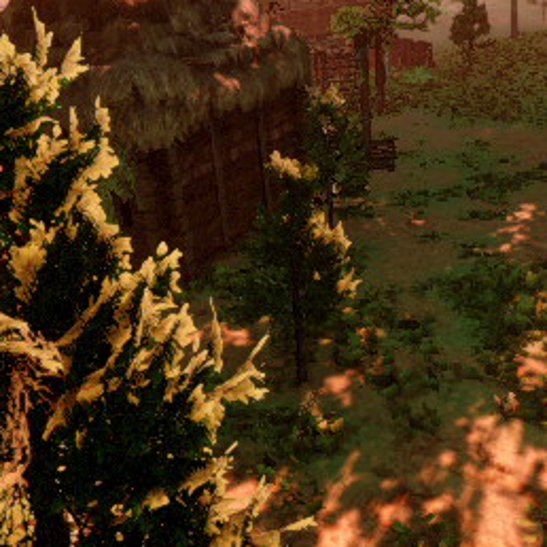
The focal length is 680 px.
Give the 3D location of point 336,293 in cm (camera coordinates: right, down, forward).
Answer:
(89, 27, 991)

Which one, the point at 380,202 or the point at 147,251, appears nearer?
the point at 147,251

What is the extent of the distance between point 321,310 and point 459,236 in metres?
7.09

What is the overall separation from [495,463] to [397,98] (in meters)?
20.8

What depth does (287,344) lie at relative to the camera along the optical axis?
39.0 ft

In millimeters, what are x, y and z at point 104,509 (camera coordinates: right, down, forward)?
(-929, 1287, 3719)

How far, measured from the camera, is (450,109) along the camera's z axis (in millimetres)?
25076

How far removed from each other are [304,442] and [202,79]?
787 cm

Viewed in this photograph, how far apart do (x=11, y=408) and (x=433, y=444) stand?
673 cm

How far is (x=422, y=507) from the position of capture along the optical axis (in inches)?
329

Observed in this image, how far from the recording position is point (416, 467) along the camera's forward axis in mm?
9008

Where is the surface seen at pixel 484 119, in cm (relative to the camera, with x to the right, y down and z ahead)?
(718, -531, 2343)

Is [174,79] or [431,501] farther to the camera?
[174,79]

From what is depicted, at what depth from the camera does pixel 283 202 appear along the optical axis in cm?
939

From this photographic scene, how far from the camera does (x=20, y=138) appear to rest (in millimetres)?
3675

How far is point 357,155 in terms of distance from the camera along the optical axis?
1439 cm

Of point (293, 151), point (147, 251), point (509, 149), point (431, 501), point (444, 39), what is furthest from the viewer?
point (444, 39)

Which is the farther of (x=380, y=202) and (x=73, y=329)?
(x=380, y=202)

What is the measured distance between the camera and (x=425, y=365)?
1108cm

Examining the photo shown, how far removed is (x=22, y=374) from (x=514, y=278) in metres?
11.0

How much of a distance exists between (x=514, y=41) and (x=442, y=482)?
29994 mm

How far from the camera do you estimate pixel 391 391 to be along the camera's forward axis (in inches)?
409

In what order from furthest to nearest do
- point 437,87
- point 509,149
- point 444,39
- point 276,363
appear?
point 444,39 > point 437,87 > point 509,149 > point 276,363
